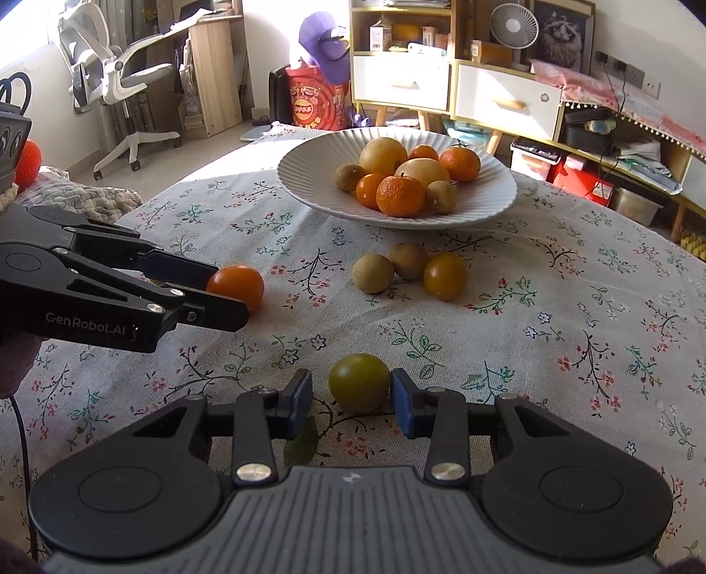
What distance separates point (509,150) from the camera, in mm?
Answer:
approximately 1030 mm
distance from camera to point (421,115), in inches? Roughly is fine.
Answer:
approximately 41 in
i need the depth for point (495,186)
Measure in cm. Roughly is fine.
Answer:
approximately 25 cm
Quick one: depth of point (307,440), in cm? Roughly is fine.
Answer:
approximately 14 cm
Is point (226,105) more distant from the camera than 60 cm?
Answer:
yes
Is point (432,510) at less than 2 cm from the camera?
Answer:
no
